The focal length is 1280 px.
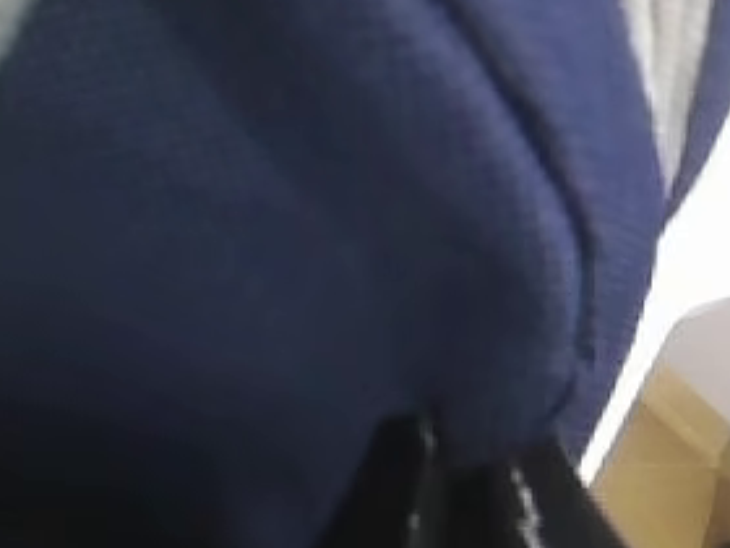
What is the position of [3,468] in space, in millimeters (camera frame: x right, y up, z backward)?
(-37, -20, -138)

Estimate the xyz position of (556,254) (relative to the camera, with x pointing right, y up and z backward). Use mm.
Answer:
(16, 2, -105)

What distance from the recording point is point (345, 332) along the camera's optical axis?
0.120 metres

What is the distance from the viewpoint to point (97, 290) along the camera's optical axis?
0.123m

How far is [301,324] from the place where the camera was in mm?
122

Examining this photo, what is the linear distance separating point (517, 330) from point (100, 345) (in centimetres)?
4.4

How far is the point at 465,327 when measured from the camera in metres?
0.111

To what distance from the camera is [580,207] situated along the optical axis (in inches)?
4.16

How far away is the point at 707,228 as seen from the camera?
43.2 cm

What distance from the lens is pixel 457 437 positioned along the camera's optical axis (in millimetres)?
113

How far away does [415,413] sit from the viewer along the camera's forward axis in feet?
0.386

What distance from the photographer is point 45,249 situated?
4.70 inches

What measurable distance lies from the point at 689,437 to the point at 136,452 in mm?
1564

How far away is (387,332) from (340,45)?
0.029 m

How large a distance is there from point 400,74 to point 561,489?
0.035 metres

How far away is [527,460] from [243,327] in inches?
1.26

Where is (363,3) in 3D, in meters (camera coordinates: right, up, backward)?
(0.000, 0.021, -0.097)

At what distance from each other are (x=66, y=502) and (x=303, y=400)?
0.032 m
